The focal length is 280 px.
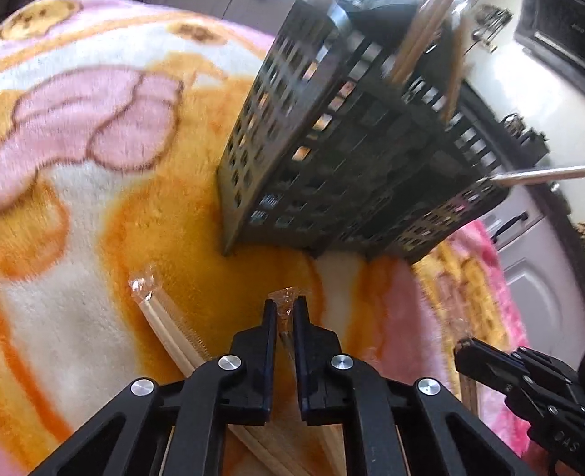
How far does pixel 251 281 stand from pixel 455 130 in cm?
19.9

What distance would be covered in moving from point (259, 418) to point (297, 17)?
0.494 ft

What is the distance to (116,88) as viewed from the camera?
0.545 ft

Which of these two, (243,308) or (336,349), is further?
(243,308)

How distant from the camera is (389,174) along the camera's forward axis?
0.122m

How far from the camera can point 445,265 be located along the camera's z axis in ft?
0.885

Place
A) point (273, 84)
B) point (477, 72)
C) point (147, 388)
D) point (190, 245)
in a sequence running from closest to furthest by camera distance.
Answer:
point (147, 388) < point (273, 84) < point (190, 245) < point (477, 72)

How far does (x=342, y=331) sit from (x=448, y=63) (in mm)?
189

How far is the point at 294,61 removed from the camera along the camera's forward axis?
0.316ft

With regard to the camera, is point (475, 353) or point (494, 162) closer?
point (475, 353)

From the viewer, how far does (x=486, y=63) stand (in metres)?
1.147

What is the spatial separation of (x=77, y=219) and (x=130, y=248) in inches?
1.30

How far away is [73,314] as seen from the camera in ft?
0.285

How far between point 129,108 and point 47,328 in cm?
15.7

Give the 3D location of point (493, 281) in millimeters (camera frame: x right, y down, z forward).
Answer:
(304, 63, 340)

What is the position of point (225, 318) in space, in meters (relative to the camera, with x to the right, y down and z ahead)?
(-0.031, 0.037, 0.124)

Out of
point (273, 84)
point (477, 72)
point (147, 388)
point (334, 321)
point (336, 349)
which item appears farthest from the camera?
point (477, 72)

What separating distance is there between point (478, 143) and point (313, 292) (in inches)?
6.89

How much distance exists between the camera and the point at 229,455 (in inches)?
3.50

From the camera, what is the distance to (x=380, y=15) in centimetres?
11.1

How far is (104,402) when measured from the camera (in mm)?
76

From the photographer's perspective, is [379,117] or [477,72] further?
[477,72]

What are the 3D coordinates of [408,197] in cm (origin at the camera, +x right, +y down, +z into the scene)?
(6.5, -2.3, 14.8)
